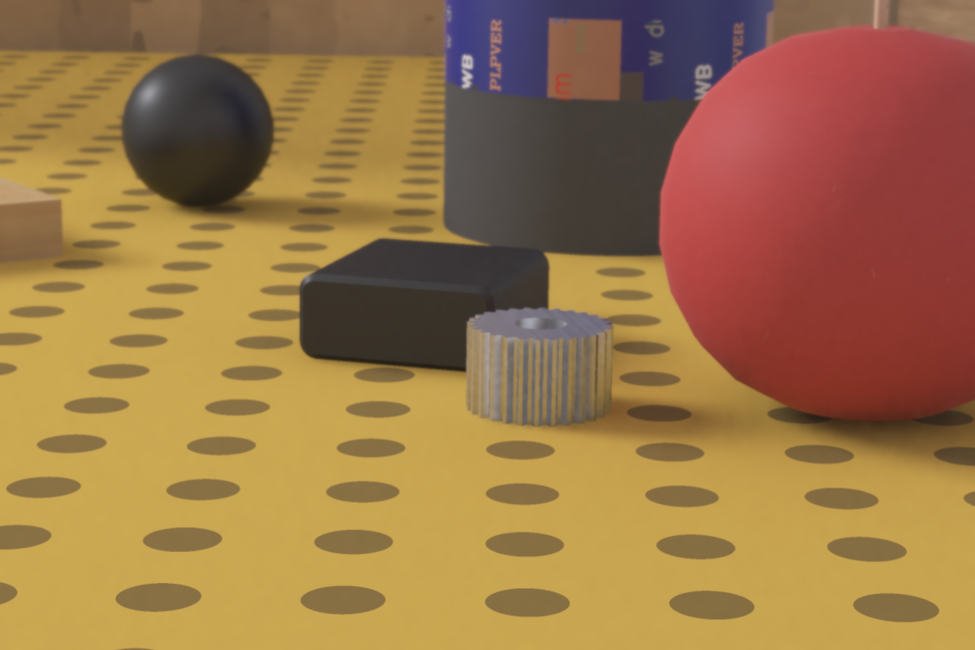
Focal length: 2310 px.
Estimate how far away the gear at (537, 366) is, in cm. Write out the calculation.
Real span ≈ 2.7 cm
Edges: (467, 366), (612, 368)
Span in the image = √((612 − 467)² + (368 − 366)²) = 145 px
Distance from the camera = focal length × real span ÷ span in the image = 2310 × 2.7 ÷ 145 = 43.0 cm
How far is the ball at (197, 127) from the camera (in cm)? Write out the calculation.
Real span ≈ 4.2 cm
Edges: (197, 54), (197, 206)
Span in the image = 206 − 54 = 152 px
Distance from the camera = focal length × real span ÷ span in the image = 2310 × 4.2 ÷ 152 = 63.8 cm
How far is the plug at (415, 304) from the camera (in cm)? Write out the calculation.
Real span ≈ 4.3 cm
Edges: (299, 296), (501, 310)
Span in the image = √((501 − 299)² + (310 − 296)²) = 202 px
Distance from the camera = focal length × real span ÷ span in the image = 2310 × 4.3 ÷ 202 = 49.2 cm
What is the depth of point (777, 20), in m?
1.034
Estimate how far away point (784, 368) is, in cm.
41.6
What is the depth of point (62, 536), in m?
0.363
